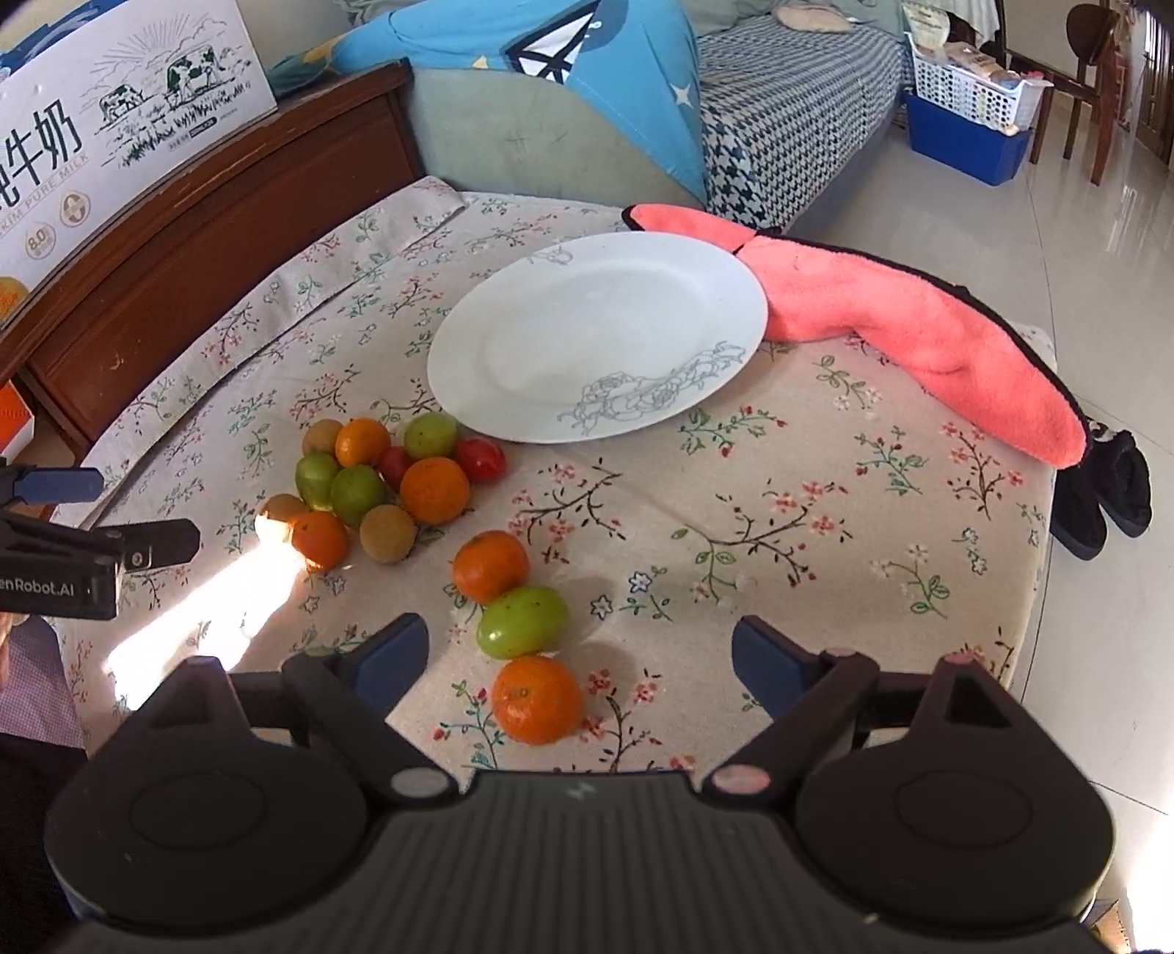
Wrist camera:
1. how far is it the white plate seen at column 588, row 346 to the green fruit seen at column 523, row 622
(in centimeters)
18.1
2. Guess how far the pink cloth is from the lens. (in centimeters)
24.7
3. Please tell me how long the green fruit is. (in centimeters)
3.7
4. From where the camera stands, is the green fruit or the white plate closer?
green fruit
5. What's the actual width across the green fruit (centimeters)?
2.5
